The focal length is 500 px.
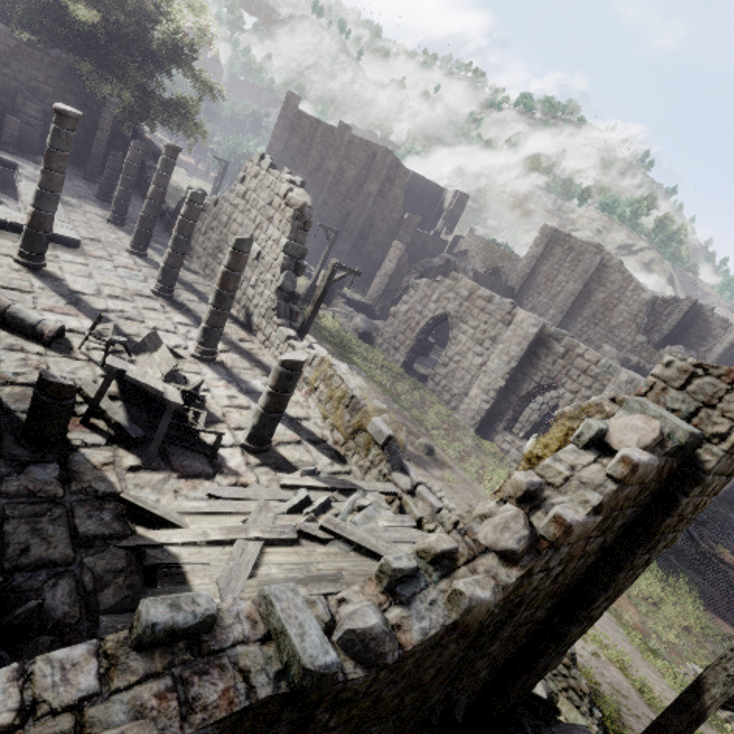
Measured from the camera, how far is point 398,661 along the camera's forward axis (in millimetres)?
4623

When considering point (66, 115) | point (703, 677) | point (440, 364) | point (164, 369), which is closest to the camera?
point (703, 677)

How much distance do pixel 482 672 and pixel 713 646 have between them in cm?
1347

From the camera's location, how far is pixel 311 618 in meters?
4.13

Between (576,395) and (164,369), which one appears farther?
(576,395)

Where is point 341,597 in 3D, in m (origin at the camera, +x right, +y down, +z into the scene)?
(-0.25, 2.23, 4.80)

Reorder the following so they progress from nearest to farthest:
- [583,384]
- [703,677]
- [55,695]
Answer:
[55,695], [703,677], [583,384]

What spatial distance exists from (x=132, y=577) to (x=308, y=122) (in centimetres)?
4472

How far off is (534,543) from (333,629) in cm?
237

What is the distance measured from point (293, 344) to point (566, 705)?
34.2ft

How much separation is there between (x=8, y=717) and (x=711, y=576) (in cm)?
2713

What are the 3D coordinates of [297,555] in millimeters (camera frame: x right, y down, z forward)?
(-1023, 2780, 7294)

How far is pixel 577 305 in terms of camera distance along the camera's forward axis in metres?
41.2

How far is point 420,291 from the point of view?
26.8m

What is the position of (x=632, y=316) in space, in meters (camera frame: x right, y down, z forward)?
(20.01, -3.82, 38.22)

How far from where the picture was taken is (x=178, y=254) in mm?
14502

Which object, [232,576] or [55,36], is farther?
[55,36]

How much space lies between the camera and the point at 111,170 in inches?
843

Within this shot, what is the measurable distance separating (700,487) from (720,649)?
1356 centimetres

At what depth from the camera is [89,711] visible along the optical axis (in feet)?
10.0

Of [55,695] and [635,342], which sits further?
[635,342]

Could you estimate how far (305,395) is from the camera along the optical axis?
43.9ft

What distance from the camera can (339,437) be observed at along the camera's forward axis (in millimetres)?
12072
